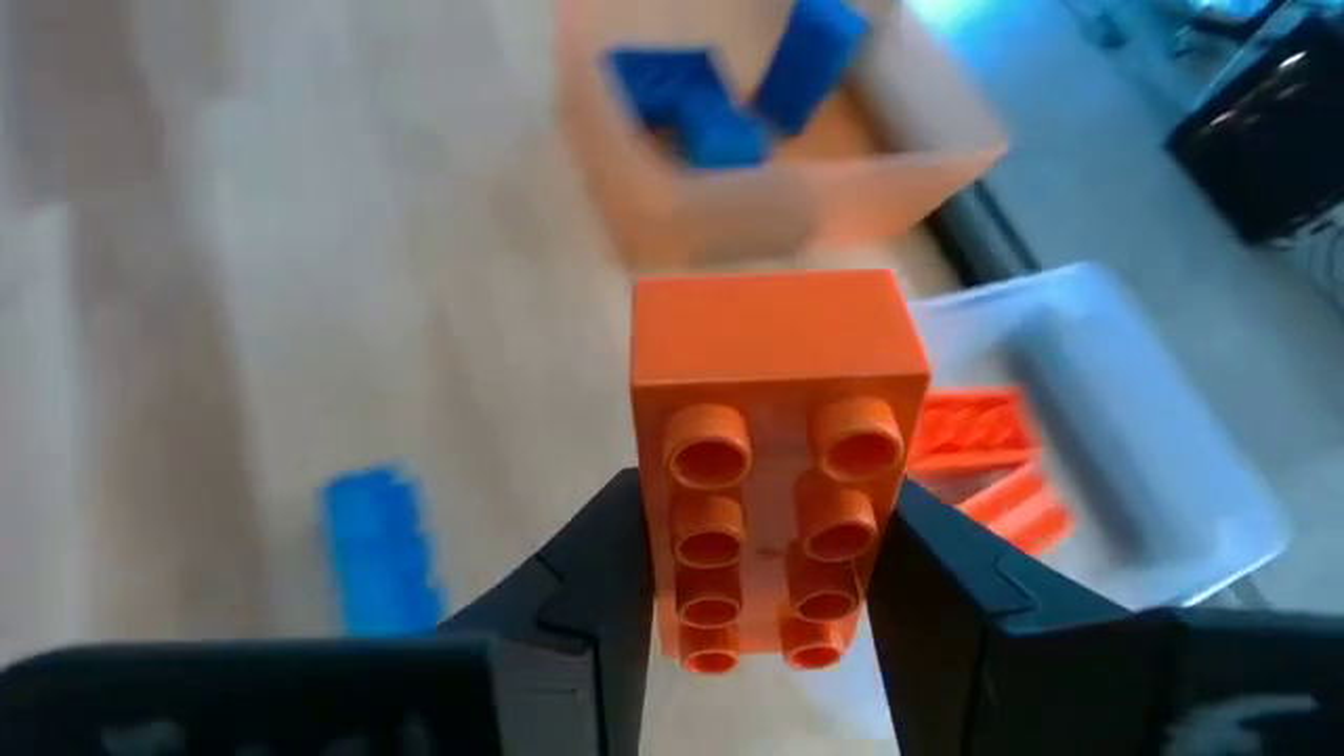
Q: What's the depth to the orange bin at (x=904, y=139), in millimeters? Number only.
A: 365
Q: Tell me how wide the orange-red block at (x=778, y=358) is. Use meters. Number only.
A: 0.03
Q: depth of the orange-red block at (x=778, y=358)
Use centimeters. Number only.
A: 7
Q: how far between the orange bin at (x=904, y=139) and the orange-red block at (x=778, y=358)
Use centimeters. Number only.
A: 34
